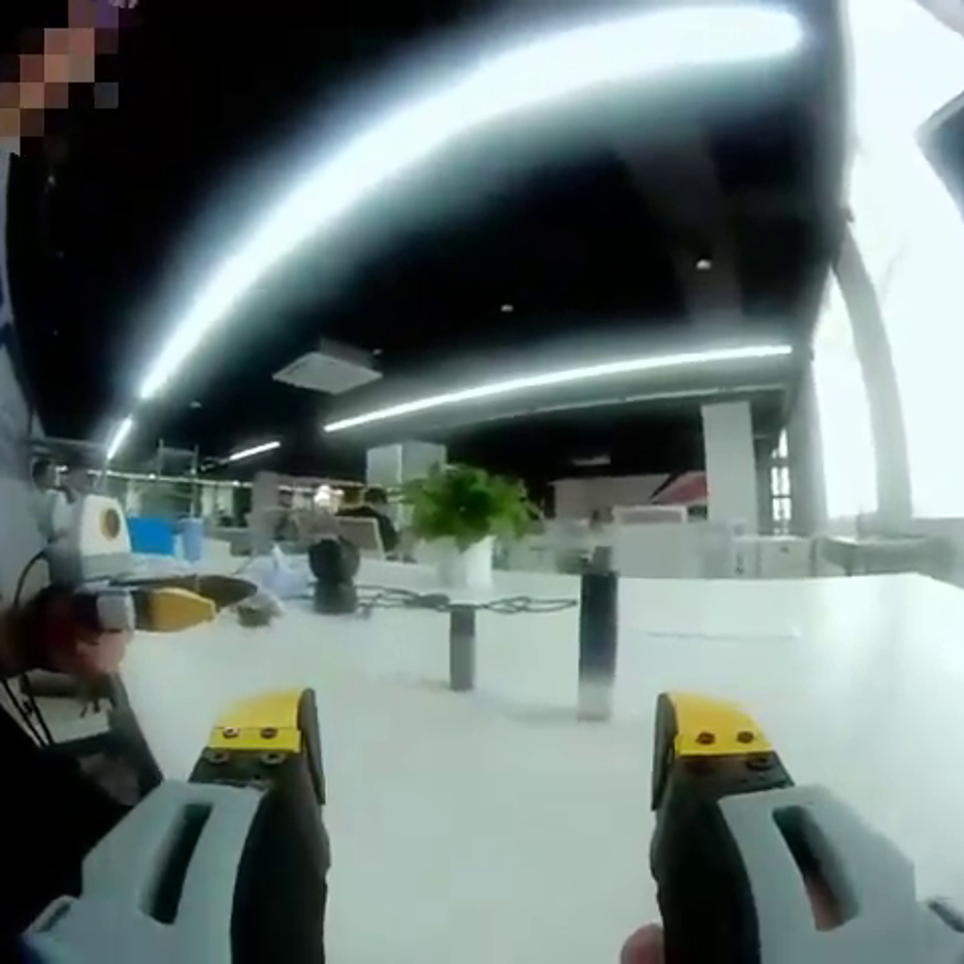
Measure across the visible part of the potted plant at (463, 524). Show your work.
Actual size ≈ 27.8 cm
Edge pixels: (430, 546), (523, 486)
Size in pixels = √((523 - 430)² + (546 - 486)²) = 111 px
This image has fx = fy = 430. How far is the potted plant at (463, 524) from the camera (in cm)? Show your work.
Depth = focal length · actual size / size in pixels = 430 · 27.8 / 111 = 107.7 cm
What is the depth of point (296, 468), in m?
4.935
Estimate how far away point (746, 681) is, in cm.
34.2
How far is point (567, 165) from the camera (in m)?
1.753
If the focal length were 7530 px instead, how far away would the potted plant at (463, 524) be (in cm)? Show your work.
Depth = focal length · actual size / size in pixels = 7530 · 27.8 / 111 = 1885.9 cm
